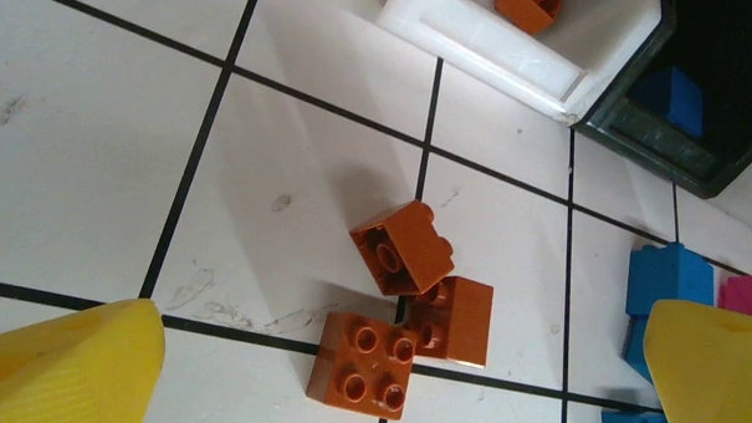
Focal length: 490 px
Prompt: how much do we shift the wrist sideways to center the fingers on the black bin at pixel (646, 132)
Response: right by 138 mm

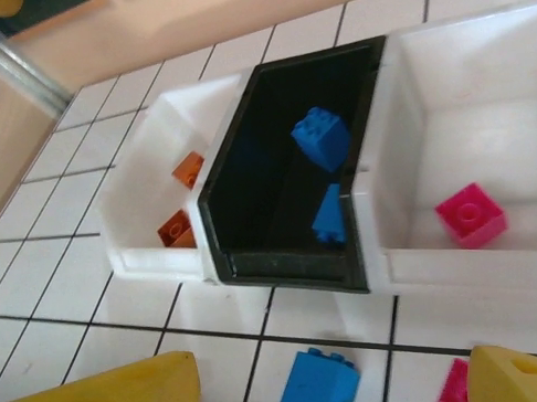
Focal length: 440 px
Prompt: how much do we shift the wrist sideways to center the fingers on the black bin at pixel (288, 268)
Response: left by 25 mm

